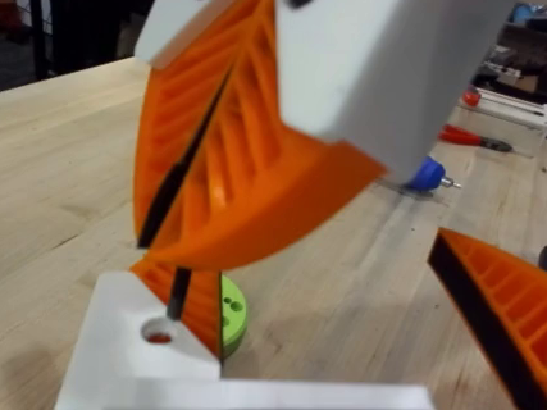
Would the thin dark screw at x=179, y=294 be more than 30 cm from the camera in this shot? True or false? False
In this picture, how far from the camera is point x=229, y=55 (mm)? 142 mm
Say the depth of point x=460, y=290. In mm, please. 128 mm
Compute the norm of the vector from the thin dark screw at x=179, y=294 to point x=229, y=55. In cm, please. 7.5 cm
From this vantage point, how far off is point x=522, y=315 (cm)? 11.3 cm
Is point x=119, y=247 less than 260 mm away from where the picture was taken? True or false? False
